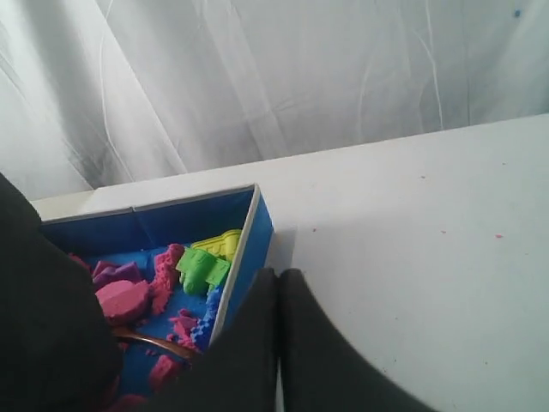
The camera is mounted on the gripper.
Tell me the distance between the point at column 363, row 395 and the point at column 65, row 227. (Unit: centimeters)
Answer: 71.6 centimeters.
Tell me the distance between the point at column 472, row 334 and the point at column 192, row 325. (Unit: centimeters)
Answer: 30.6 centimeters.
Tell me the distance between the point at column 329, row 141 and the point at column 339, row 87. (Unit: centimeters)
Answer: 11.7 centimeters.
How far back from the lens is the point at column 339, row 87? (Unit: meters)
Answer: 0.772 meters.
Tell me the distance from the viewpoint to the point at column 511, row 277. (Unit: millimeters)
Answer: 459 millimeters.
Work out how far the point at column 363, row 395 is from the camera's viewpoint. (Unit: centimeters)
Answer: 6.2 centimeters.
